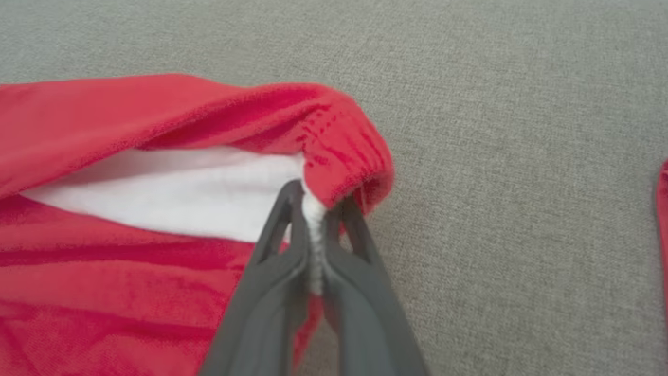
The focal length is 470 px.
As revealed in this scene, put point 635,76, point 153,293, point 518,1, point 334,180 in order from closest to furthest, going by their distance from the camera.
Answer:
point 334,180 → point 153,293 → point 635,76 → point 518,1

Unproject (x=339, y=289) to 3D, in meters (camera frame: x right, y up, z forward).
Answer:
(0.001, -0.016, 0.078)

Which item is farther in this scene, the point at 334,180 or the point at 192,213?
the point at 192,213

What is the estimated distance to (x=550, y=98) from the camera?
0.690 feet

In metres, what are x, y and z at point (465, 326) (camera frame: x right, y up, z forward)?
(0.042, -0.044, 0.152)

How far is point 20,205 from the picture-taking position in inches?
7.00

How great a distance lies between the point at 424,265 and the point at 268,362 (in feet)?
0.353

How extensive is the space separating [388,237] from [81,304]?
0.107 metres

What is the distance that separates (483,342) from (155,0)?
1.011ft

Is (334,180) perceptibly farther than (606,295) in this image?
No

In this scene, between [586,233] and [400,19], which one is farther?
[400,19]

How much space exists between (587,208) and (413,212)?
63mm

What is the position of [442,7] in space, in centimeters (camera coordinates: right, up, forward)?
(6.8, 11.3, 28.1)

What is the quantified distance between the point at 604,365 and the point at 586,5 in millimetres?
213

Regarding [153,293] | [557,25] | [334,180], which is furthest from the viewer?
[557,25]

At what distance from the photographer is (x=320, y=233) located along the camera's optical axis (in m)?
0.088

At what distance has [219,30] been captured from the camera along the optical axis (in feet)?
0.917

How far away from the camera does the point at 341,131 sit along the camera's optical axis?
102mm

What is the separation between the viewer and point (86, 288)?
156 millimetres

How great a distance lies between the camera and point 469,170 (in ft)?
0.620

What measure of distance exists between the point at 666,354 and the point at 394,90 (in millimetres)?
146

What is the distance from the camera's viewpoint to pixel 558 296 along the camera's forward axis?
154 mm

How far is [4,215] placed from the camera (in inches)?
6.95
